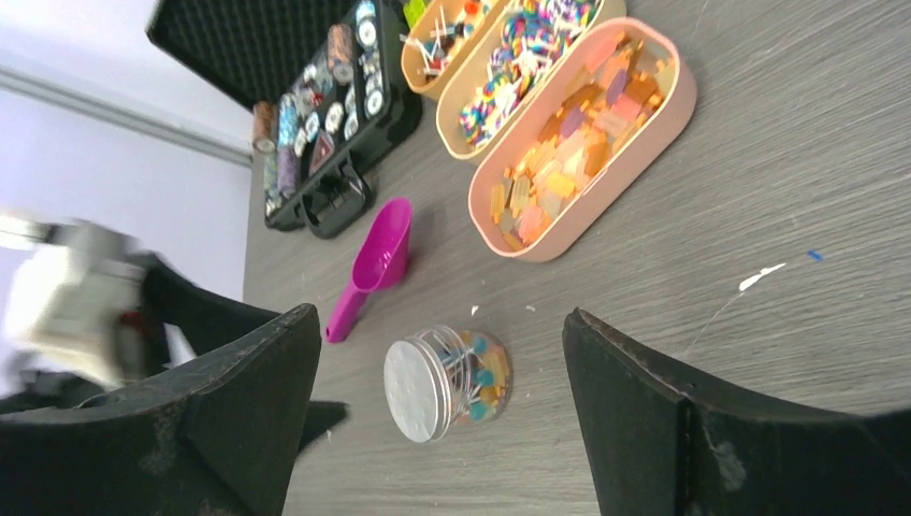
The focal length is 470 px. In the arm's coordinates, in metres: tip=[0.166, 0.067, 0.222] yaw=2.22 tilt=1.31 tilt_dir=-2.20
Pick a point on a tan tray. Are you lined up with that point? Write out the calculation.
Tan tray: at (647, 144)
Going straight down, the gripper lands at: (695, 363)
Offset right in the image ≈ 0.003 m
Offset up in the image ≈ 0.143 m
Image right, in the arm's axes = (cos(yaw), sin(yaw)) = (cos(2.22), sin(2.22)) = (-0.605, 0.797)
Image up, in the arm's axes = (-sin(yaw), cos(yaw)) = (-0.797, -0.605)
Move = offset right · image right + offset up · image up = 0.003 · (-0.605, 0.797) + 0.143 · (-0.797, -0.605) = (-0.116, -0.084) m
Goal = tip + move = (0.166, 0.067) + (-0.116, -0.084) = (0.050, -0.017) m
Length of the move = √((-0.116)² + (-0.084)²) = 0.143 m
Lined up (within 0.02 m)? 0.143 ≥ 0.02, so no
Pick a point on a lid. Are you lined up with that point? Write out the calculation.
Lid: at (416, 381)
Going straight down, the gripper lands at: (695, 363)
Offset right in the image ≈ -0.181 m
Offset up in the image ≈ -0.005 m
Image right, in the arm's axes = (cos(yaw), sin(yaw)) = (cos(2.22), sin(2.22)) = (-0.605, 0.797)
Image up, in the arm's axes = (-sin(yaw), cos(yaw)) = (-0.797, -0.605)
Move = offset right · image right + offset up · image up = -0.181 · (-0.605, 0.797) + (-0.005) · (-0.797, -0.605) = (0.113, -0.141) m
Goal = tip + move = (0.166, 0.067) + (0.113, -0.141) = (0.279, -0.074) m
Length of the move = √(0.113² + (-0.141)²) = 0.181 m
Lined up (within 0.02 m)? 0.181 ≥ 0.02, so no
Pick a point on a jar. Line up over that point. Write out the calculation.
Jar: at (447, 373)
Going straight down, the gripper lands at: (695, 363)
Offset right in the image ≈ -0.153 m
Offset up in the image ≈ 0.000 m
Image right, in the arm's axes = (cos(yaw), sin(yaw)) = (cos(2.22), sin(2.22)) = (-0.605, 0.797)
Image up, in the arm's axes = (-sin(yaw), cos(yaw)) = (-0.797, -0.605)
Move = offset right · image right + offset up · image up = -0.153 · (-0.605, 0.797) + 0.000 · (-0.797, -0.605) = (0.093, -0.122) m
Goal = tip + move = (0.166, 0.067) + (0.093, -0.122) = (0.259, -0.055) m
Length of the move = √(0.093² + (-0.122)²) = 0.153 m
Already lined up (within 0.02 m)? 0.153 ≥ 0.02, so no
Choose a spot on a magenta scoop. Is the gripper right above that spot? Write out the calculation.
Magenta scoop: at (365, 282)
Going straight down, the gripper lands at: (695, 363)
Offset right in the image ≈ -0.318 m
Offset up in the image ≈ 0.111 m
Image right, in the arm's axes = (cos(yaw), sin(yaw)) = (cos(2.22), sin(2.22)) = (-0.605, 0.797)
Image up, in the arm's axes = (-sin(yaw), cos(yaw)) = (-0.797, -0.605)
Move = offset right · image right + offset up · image up = -0.318 · (-0.605, 0.797) + 0.111 · (-0.797, -0.605) = (0.104, -0.321) m
Goal = tip + move = (0.166, 0.067) + (0.104, -0.321) = (0.270, -0.254) m
Length of the move = √(0.104² + (-0.321)²) = 0.337 m
Lined up (within 0.02 m)? 0.337 ≥ 0.02, so no
